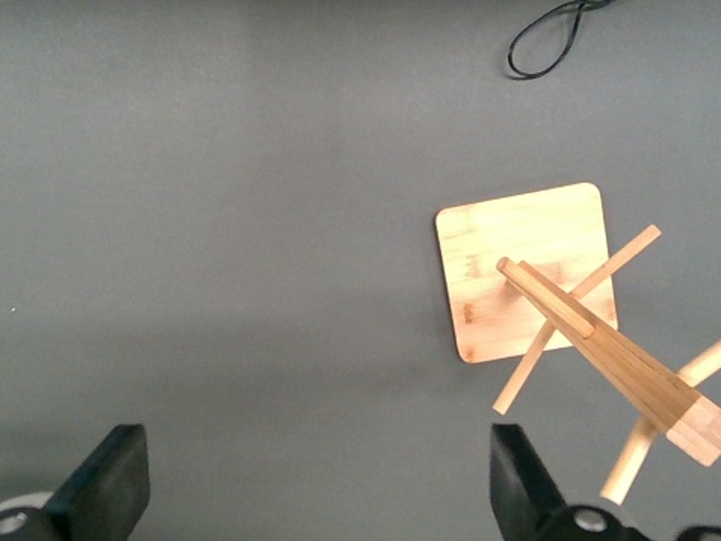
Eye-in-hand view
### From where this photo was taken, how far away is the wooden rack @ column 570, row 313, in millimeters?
365 mm

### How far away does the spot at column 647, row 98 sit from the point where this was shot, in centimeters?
55.9 cm

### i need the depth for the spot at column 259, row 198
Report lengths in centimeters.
58.5 cm

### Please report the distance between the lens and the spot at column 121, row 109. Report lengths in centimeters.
57.1 cm

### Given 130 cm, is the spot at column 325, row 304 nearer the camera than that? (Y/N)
Y

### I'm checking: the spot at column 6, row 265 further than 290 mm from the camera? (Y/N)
Y

